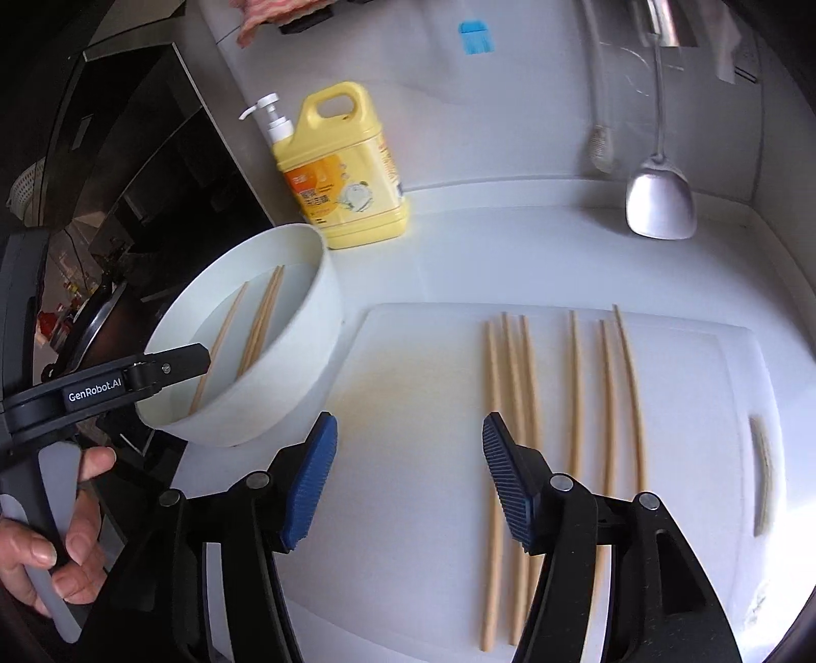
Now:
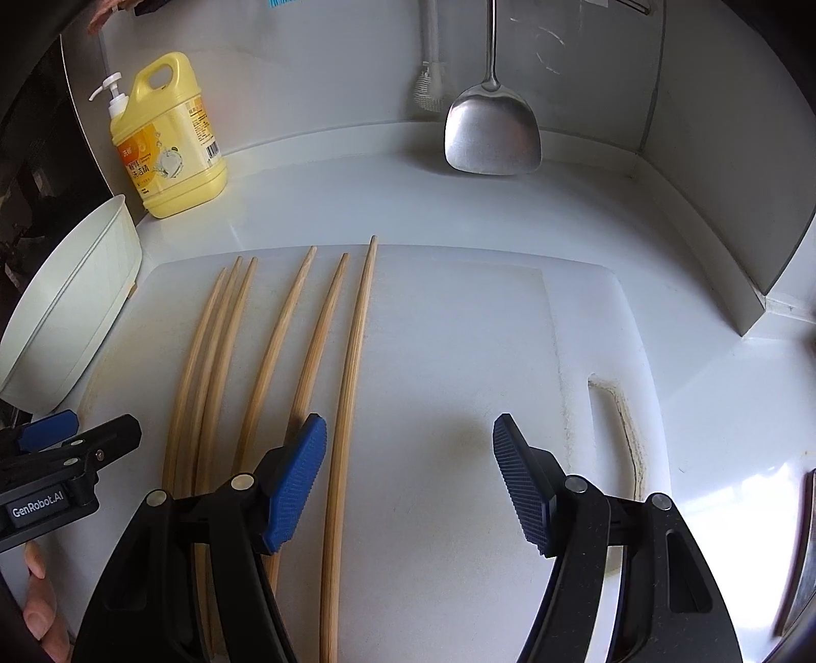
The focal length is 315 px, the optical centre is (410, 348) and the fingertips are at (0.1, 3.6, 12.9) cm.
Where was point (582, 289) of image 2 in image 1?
[739, 349]
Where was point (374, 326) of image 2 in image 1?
[639, 386]
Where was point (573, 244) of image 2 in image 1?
[726, 307]
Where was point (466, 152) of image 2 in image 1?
[644, 219]
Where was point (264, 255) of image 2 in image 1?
[522, 312]
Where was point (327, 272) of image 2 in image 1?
[593, 336]
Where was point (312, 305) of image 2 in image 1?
[593, 365]
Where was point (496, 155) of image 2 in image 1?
[665, 222]
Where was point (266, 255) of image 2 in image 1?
[525, 313]
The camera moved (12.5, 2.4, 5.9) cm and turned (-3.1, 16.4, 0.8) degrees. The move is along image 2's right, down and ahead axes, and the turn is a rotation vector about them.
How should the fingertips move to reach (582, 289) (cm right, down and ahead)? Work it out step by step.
Match in image 1: (739, 349)
Lens distortion: too large to triangulate
Depth by eye: about 17.2 cm
Right of the camera: about 10.7 cm
Down from the camera: about -3.6 cm
Offset = (right, down, depth) - fingertips = (10.7, -3.6, 17.2) - (0.1, 3.6, 12.9) = (10.6, -7.2, 4.3) cm
Would closing now pinch that exact spot? no
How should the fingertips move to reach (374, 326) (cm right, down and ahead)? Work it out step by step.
Match in image 1: (639, 386)
Lens distortion: too large to triangulate
Depth by eye: about 16.1 cm
Right of the camera = (x - centre x) * depth / focal length = (374 - 410) * 16.1 / 315 = -1.8 cm
Down from the camera = (y - centre y) * depth / focal length = (326 - 348) * 16.1 / 315 = -1.1 cm
Offset = (right, down, depth) - fingertips = (-1.8, -1.1, 16.1) - (0.1, 3.6, 12.9) = (-1.9, -4.7, 3.2) cm
Would closing now pinch that exact spot? no
